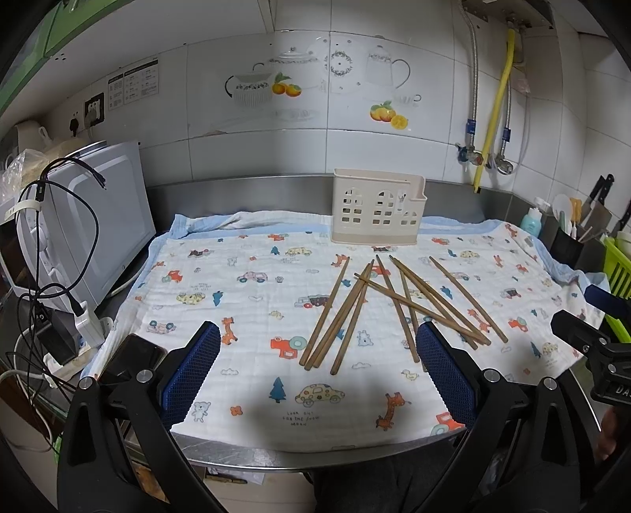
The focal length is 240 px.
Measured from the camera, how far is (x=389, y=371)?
0.839 feet

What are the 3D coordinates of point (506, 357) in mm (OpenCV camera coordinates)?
(270, 147, 247)

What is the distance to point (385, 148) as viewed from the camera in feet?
1.772

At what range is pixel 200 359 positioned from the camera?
0.275 feet

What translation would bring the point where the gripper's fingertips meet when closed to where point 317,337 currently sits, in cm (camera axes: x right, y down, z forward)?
(-0.1, 7.1, 16.9)

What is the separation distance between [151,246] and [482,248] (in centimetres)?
78.3

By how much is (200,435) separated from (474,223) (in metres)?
0.827

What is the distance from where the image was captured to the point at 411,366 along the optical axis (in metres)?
0.259

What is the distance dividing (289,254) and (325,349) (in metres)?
0.222

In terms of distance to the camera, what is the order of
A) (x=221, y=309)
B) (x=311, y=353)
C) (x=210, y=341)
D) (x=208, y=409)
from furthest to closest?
(x=221, y=309), (x=311, y=353), (x=208, y=409), (x=210, y=341)

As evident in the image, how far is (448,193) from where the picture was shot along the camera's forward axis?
23.36 inches

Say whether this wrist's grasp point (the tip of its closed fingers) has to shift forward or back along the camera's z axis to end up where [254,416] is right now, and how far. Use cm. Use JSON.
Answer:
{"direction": "forward", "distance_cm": 7.3}

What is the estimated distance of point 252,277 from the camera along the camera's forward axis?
39.9 cm

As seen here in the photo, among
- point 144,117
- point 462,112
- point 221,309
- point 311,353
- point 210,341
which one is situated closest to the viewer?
point 210,341

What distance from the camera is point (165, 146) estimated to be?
468mm

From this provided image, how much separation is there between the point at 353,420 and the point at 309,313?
164 millimetres

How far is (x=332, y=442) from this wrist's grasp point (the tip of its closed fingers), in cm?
15.5

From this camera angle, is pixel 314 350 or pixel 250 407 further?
pixel 314 350

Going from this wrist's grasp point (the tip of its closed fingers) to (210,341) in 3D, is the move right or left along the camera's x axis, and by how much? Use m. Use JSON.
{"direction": "left", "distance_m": 0.048}

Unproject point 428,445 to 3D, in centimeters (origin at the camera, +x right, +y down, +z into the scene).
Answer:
(11.1, 19.3, 17.1)

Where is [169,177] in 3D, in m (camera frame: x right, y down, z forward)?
(-0.378, -0.198, 0.512)

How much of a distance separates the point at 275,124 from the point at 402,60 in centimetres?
35.0

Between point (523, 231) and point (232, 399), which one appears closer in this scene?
point (232, 399)

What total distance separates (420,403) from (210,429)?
22.5 cm

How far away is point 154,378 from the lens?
0.060 m

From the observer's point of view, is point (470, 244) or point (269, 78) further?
point (470, 244)

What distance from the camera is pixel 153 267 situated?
0.404 metres
